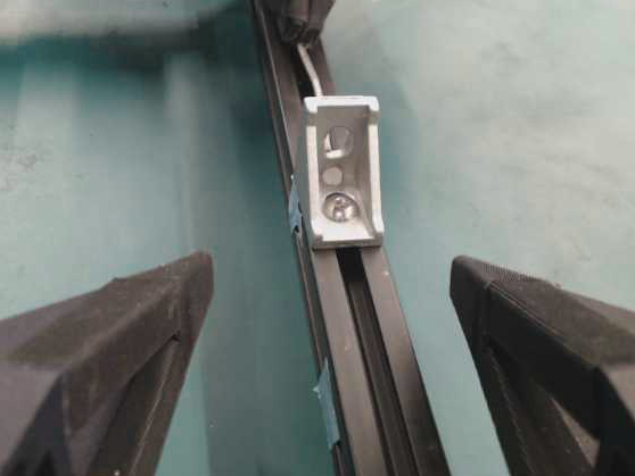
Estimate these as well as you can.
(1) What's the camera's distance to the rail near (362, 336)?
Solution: 169 mm
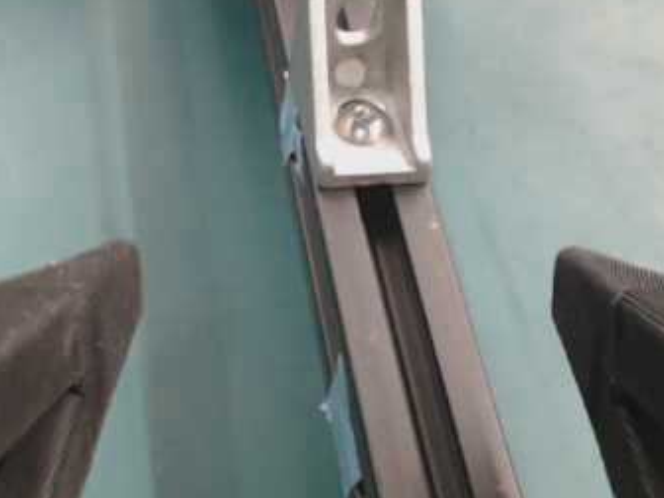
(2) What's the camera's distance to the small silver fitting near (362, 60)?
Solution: 211 mm
